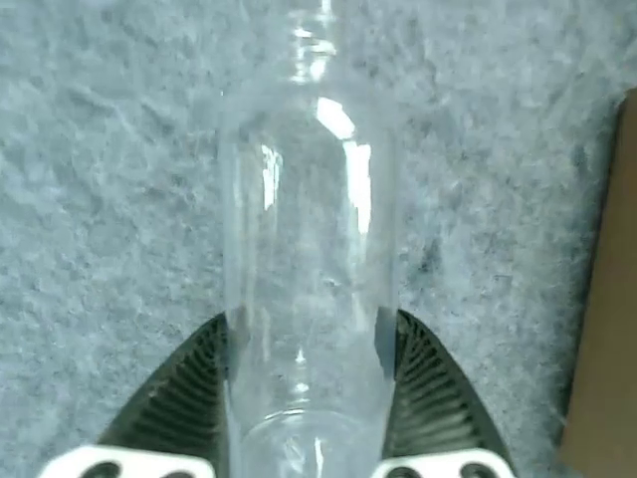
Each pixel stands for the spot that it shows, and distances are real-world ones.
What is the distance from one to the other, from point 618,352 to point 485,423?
0.101m

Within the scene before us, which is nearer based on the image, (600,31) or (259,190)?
(259,190)

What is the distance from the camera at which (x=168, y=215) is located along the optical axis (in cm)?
15.5

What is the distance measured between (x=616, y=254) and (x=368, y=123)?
105mm

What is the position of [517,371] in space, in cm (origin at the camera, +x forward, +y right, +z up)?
(17.8, 7.4, -5.2)

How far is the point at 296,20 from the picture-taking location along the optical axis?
16.0 centimetres

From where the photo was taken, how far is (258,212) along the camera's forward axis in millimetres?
149

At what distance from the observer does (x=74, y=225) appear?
0.150 metres

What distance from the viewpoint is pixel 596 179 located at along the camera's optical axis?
18.1 centimetres

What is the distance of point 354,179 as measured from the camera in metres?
0.153

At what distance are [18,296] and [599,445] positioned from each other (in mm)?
207

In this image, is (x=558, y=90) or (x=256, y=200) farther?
(x=558, y=90)

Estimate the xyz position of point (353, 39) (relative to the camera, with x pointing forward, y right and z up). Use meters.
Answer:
(0.163, 0.009, 0.073)

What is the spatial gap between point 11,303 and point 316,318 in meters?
0.100

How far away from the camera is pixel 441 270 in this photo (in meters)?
0.172

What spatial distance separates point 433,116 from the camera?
16.9cm
